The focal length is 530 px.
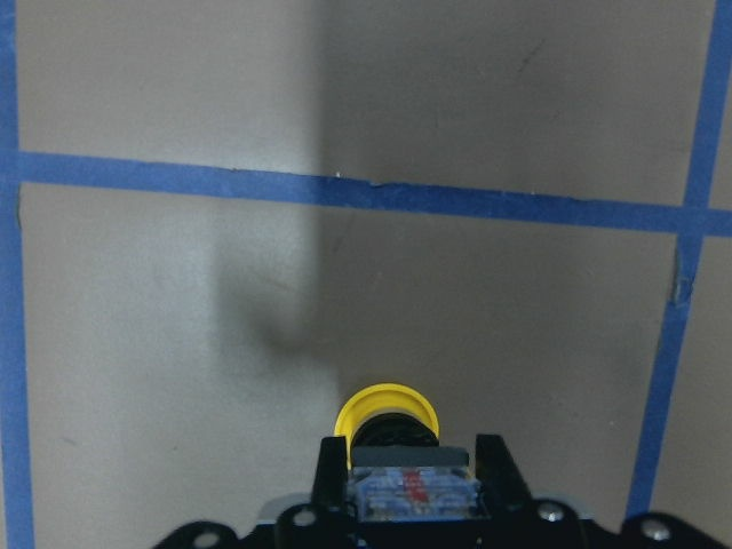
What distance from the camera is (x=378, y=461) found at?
144 millimetres

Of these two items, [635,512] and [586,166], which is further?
[635,512]

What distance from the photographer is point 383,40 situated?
0.177 m

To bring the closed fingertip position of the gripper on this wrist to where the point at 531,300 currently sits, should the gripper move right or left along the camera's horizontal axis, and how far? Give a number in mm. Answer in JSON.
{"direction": "right", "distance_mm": 48}

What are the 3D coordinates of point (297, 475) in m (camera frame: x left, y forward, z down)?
(0.027, 0.204, 0.077)

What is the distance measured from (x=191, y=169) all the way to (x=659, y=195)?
16.8 centimetres

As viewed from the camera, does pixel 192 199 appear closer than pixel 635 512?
Yes

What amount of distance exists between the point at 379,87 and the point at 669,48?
0.104 meters

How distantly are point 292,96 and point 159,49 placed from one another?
1.75 inches

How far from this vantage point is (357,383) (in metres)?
0.200

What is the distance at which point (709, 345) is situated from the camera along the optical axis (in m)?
0.210

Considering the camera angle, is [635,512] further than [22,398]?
Yes

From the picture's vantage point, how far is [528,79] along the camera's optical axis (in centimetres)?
18.4

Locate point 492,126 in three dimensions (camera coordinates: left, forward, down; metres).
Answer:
(-0.043, 0.186, -0.053)

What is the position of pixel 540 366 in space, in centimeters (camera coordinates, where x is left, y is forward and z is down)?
(-6.6, 20.5, 3.5)

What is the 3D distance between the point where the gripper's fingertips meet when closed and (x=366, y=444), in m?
0.015

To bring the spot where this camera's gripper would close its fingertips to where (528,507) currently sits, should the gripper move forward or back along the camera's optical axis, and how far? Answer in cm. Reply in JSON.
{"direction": "back", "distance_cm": 4.6}

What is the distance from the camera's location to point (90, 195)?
178 millimetres

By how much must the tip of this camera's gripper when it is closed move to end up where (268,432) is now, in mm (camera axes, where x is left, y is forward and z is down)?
(51, 40, 1)

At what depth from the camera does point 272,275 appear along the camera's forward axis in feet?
0.620

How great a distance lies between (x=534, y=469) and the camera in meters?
0.213

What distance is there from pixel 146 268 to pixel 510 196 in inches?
5.15

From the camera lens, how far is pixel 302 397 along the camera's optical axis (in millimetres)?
199

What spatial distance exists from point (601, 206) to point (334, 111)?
0.337ft

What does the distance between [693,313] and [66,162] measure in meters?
0.235
